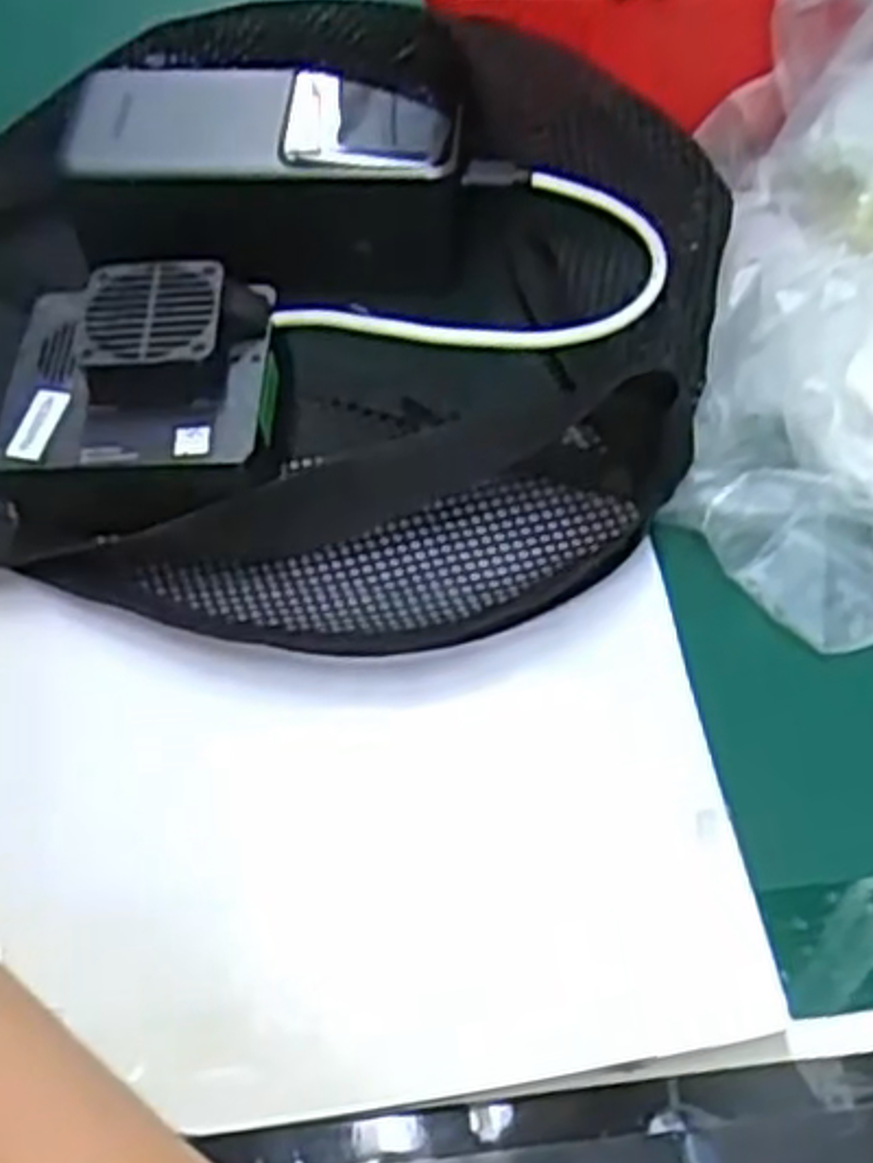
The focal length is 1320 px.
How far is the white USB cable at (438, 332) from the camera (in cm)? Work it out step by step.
Endpoints: (276, 310), (611, 337)
Actual size ~ 10.0 cm
Size in the image = sqrt((611 - 276)**2 + (337 - 310)**2) = 336 px
Distance = focal length * actual size / size in the image = 1320 * 10.0 / 336 = 39.3 cm
